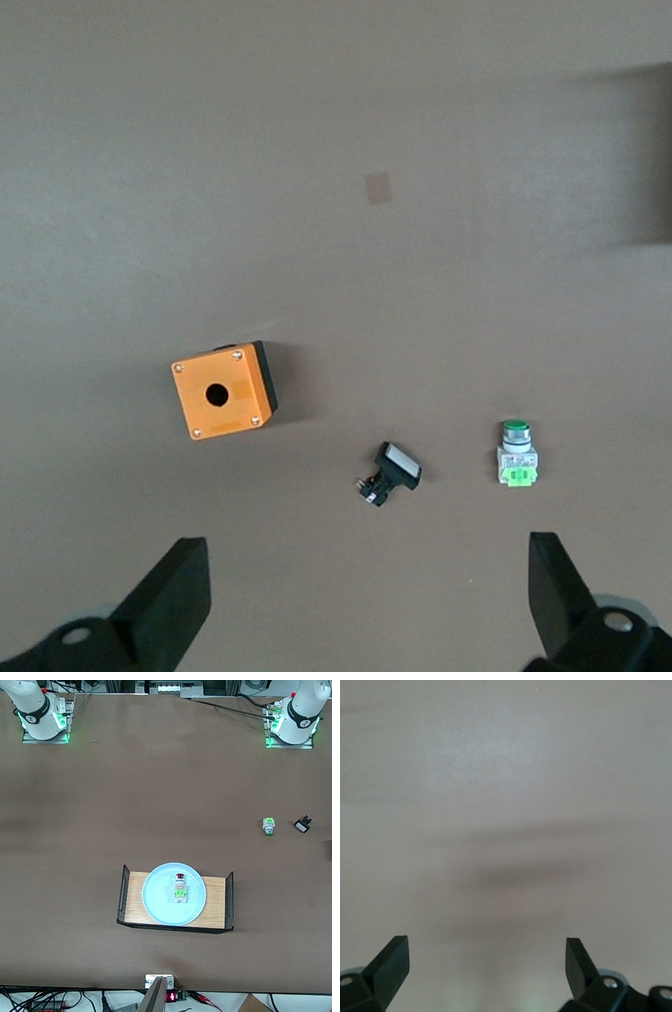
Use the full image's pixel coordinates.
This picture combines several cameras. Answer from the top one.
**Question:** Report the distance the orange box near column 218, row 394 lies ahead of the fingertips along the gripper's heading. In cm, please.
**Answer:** 35.1 cm

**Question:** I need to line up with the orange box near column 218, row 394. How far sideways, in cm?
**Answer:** 16.8 cm left

